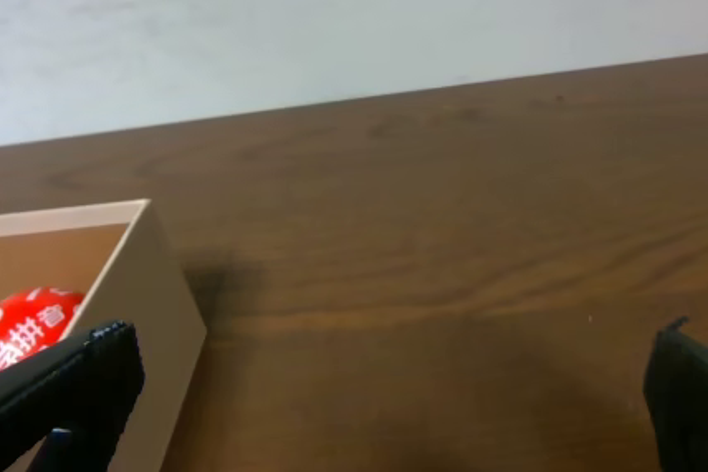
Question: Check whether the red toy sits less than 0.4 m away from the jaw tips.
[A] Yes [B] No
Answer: A

